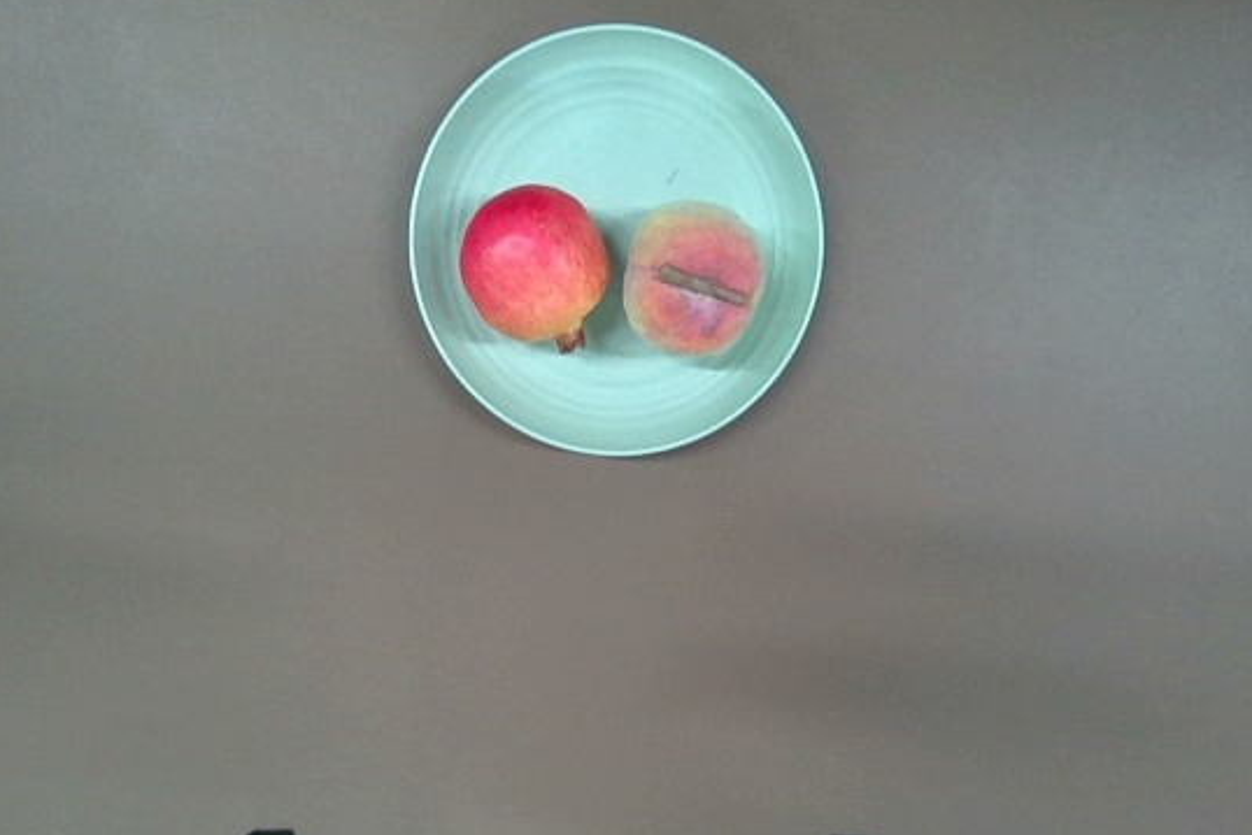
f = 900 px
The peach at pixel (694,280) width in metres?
0.068
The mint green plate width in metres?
0.226
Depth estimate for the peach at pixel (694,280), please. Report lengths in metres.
0.456
